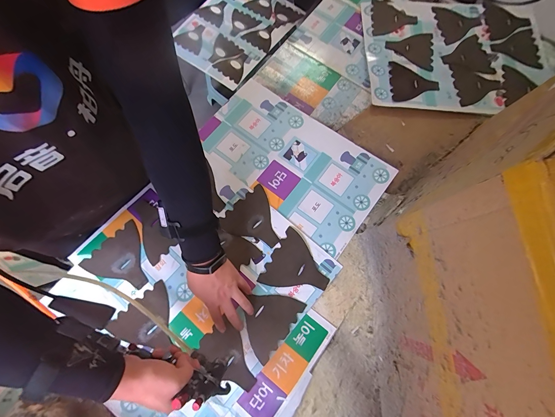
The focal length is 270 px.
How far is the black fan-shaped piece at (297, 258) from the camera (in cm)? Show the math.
Edge pixels: (292, 227), (260, 283)
Real size ≈ 13.9 cm
Size in pixels = √((292 - 260)² + (283 - 227)²) = 64 px
Distance = focal length × real size / size in pixels = 270 × 13.9 / 64 = 58.6 cm
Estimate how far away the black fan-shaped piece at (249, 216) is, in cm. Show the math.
Edge pixels: (259, 184), (259, 239)
Real size ≈ 12.4 cm
Size in pixels = 239 - 184 = 55 px
Distance = focal length × real size / size in pixels = 270 × 12.4 / 55 = 60.9 cm
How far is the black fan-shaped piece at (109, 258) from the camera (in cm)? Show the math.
Edge pixels: (80, 266), (134, 221)
Real size ≈ 15.1 cm
Size in pixels = √((134 - 80)² + (266 - 221)²) = 70 px
Distance = focal length × real size / size in pixels = 270 × 15.1 / 70 = 58.2 cm
